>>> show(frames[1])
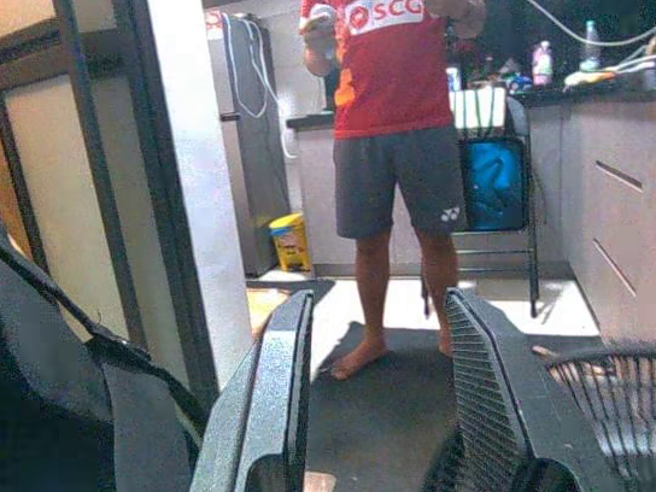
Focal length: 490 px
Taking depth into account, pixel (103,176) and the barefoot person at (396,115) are 714 mm apart.
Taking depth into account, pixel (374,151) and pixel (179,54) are 526 mm apart.
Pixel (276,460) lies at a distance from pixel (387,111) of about 1236 mm.
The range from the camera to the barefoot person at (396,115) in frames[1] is 1233 mm.
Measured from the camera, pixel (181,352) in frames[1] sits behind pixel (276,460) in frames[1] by 1014 mm.
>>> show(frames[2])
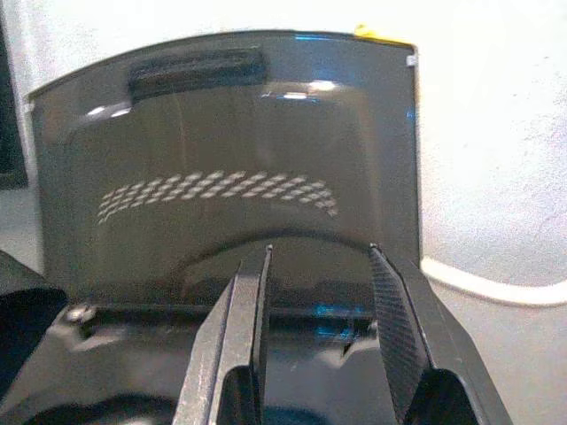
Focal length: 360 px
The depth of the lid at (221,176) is 374 mm.
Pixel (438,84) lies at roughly 471 mm from the camera.
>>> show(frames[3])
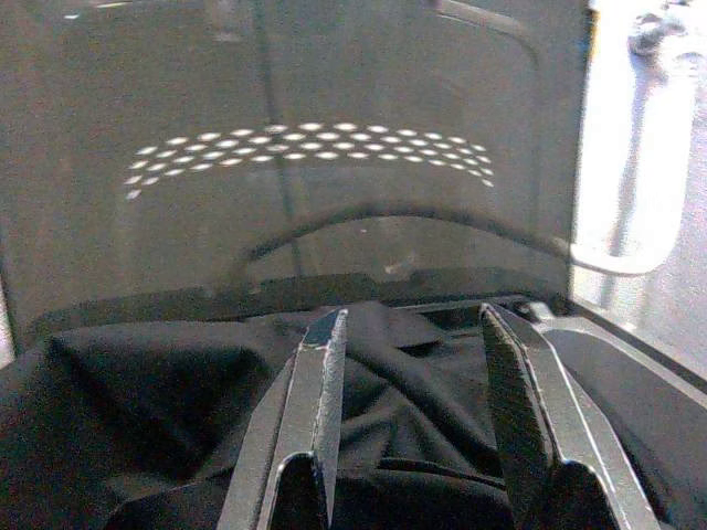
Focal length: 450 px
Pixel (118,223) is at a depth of 318 mm.
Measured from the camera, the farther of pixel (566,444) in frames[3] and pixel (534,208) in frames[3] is pixel (534,208) in frames[3].
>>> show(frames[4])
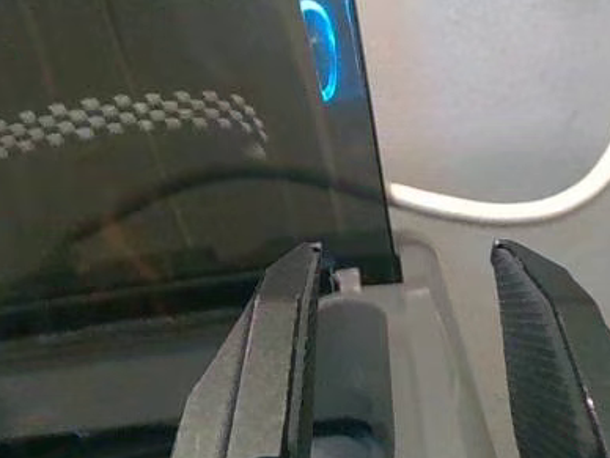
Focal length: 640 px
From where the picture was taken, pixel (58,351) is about 474 mm away.
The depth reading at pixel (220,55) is 422 mm.
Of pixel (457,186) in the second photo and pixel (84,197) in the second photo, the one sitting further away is pixel (457,186) in the second photo.
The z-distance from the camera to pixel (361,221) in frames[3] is 362 mm.
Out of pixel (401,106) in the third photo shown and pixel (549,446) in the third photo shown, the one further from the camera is pixel (401,106) in the third photo shown.
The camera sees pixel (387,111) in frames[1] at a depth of 1234 mm.
